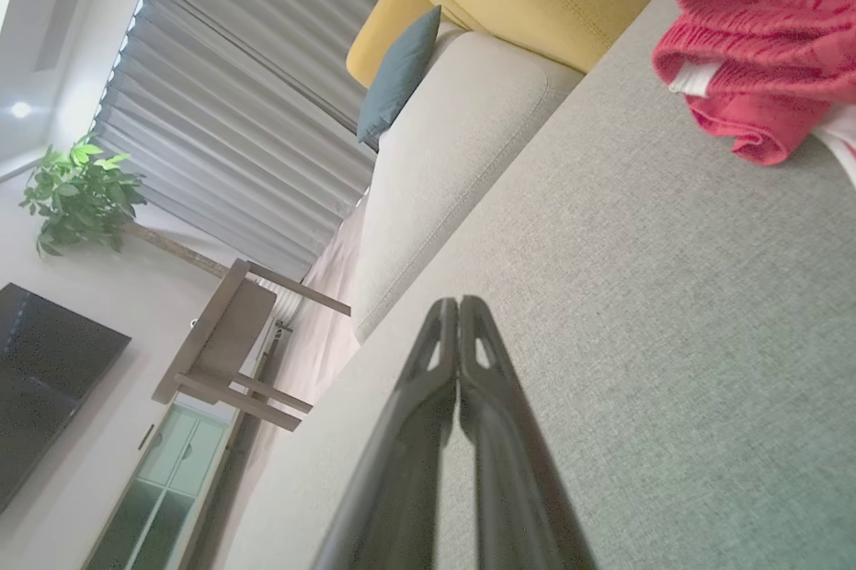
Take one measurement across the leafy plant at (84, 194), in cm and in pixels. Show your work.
Physical span ~ 73.7 cm
Edge pixels: (52, 255), (104, 158)
Apparent span = sqrt((104 - 52)**2 + (255 - 158)**2) = 110 px
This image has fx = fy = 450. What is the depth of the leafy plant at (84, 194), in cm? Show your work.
Distance = focal length * physical span / apparent span = 450 * 73.7 / 110 = 301.5 cm
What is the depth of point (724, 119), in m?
0.198
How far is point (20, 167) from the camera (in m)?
3.065
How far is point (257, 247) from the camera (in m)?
4.214
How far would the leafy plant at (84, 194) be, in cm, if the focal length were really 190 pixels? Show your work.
Distance = focal length * physical span / apparent span = 190 * 73.7 / 110 = 127.3 cm
